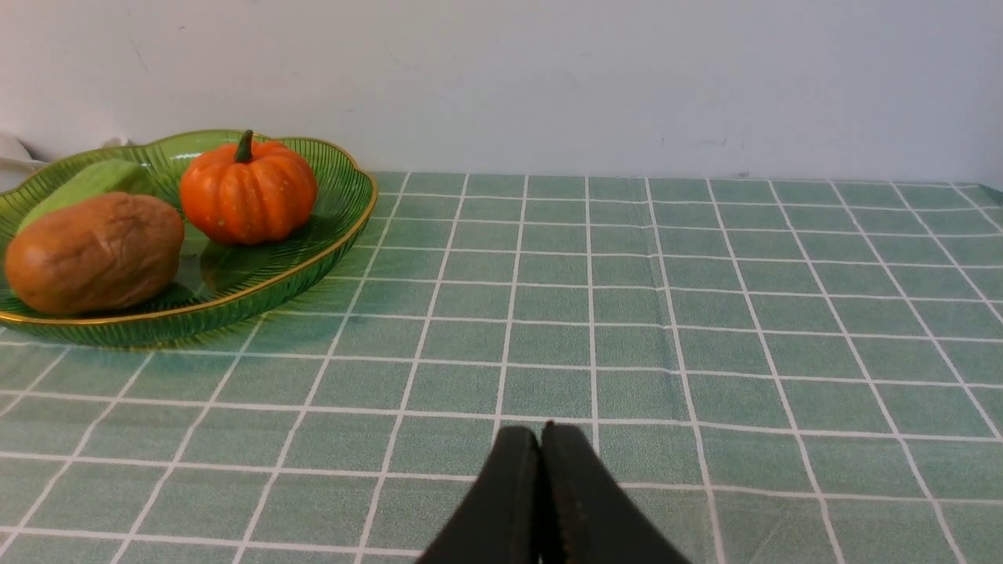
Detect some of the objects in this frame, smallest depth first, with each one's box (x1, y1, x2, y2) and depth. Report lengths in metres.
brown potato: [4, 192, 185, 316], 0.379 m
green tray: [0, 130, 378, 347], 0.431 m
orange pumpkin: [179, 130, 318, 246], 0.441 m
green vegetable: [16, 159, 155, 233], 0.463 m

